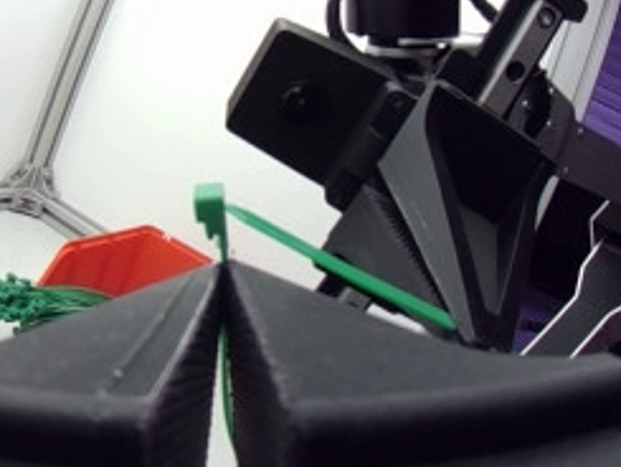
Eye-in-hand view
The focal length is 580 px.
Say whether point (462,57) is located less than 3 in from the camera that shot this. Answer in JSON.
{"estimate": false}
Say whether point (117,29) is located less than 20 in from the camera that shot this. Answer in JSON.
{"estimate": false}
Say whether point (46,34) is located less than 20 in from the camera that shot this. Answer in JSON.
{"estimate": false}
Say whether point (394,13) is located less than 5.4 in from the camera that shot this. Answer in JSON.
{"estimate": false}
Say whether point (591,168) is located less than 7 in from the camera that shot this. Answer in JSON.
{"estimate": false}
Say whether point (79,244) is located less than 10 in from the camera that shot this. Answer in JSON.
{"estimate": false}
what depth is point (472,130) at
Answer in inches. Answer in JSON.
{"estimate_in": 6.4}
